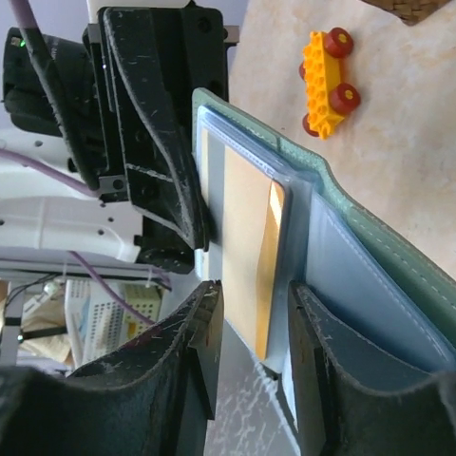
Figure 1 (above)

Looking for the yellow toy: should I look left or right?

Right

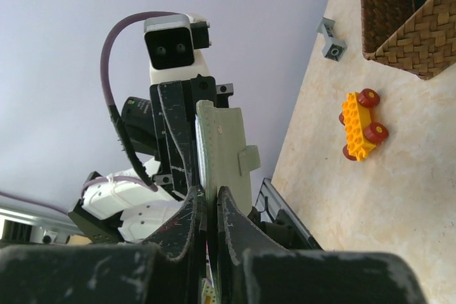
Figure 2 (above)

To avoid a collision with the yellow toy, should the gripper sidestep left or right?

Left

